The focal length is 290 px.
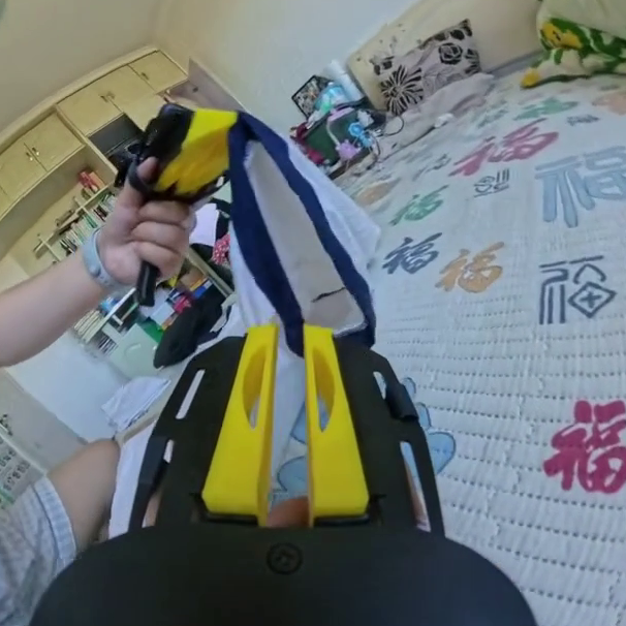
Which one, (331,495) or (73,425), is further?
(73,425)

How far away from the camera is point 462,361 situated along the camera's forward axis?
0.583ft

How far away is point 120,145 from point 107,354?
1.95 m

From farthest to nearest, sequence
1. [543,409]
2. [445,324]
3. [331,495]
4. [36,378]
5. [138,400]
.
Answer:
[36,378]
[138,400]
[445,324]
[543,409]
[331,495]

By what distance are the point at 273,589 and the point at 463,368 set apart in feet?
0.57

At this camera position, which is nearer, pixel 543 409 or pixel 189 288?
pixel 543 409

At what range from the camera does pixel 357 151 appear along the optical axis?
1.55 meters

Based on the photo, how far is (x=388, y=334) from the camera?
0.821 ft

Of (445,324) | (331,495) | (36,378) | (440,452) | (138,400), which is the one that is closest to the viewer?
(331,495)

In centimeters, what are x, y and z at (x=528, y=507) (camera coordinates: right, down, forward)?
(9.6, 8.1, 8.9)

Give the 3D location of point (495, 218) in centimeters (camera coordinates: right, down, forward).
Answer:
(19.2, -10.1, 26.7)

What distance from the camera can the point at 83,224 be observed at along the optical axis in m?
2.05

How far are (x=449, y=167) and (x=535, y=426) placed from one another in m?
0.51

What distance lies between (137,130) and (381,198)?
9.266 feet

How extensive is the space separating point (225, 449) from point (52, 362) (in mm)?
3060

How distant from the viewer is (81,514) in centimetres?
36.6

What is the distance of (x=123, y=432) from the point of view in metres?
0.56

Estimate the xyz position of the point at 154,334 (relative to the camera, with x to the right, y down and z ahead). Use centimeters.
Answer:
(-131.5, 15.8, 219.0)

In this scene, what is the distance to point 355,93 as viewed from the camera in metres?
1.58

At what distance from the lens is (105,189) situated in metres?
2.15

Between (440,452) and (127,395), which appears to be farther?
(127,395)

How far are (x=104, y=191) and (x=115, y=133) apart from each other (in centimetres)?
54.9

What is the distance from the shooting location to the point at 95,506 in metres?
0.41
